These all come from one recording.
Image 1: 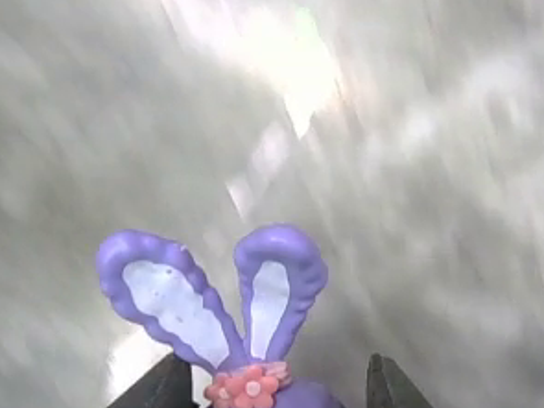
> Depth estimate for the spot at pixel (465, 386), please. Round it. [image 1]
~19 cm
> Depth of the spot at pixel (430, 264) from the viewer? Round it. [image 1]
~19 cm
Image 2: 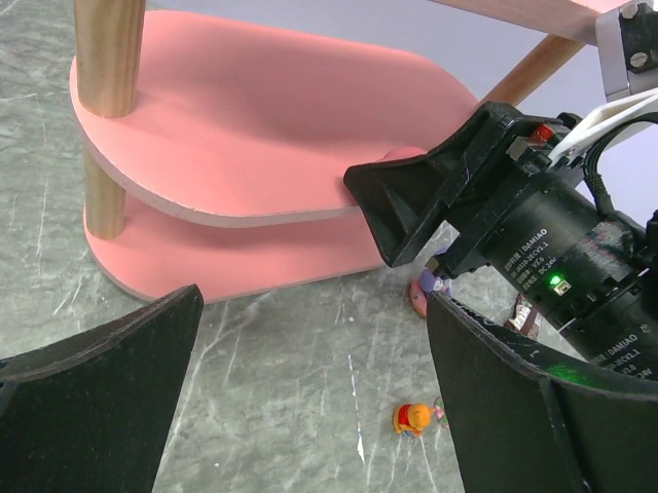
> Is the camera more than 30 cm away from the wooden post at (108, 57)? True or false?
false
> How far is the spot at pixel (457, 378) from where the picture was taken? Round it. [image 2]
~11 cm
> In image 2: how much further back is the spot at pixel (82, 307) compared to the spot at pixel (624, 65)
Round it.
~19 cm
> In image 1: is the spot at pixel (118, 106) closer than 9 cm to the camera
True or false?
false
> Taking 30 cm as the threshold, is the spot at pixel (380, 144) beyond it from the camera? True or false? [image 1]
false
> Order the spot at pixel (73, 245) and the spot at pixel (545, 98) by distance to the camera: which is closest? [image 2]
the spot at pixel (73, 245)
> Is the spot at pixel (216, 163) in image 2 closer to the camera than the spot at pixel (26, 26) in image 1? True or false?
false
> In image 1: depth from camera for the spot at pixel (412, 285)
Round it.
~19 cm
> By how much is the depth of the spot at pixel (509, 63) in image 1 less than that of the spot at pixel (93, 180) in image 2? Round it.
11 cm
